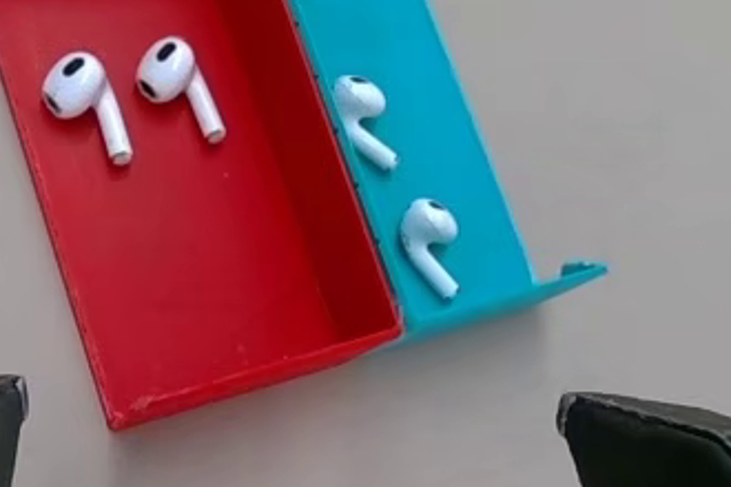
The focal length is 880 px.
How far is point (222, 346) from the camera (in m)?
0.24
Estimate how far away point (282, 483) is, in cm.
23.4
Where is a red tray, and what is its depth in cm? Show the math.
Position in the image: (220, 271)
Edge pixels: (24, 148), (305, 59)
Apparent size = √((305 − 24)² + (148 − 59)²) = 295 px
Physical size ≈ 7.9 cm
Depth = focal length × physical size / apparent size = 880 × 7.9 / 295 = 23.6 cm
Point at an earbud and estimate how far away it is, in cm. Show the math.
Position in the image: (78, 87)
Edge pixels: (54, 65), (129, 140)
Apparent size = √((129 − 54)² + (140 − 65)²) = 106 px
Physical size ≈ 2.7 cm
Depth = focal length × physical size / apparent size = 880 × 2.7 / 106 = 22.4 cm
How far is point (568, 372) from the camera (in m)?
0.27
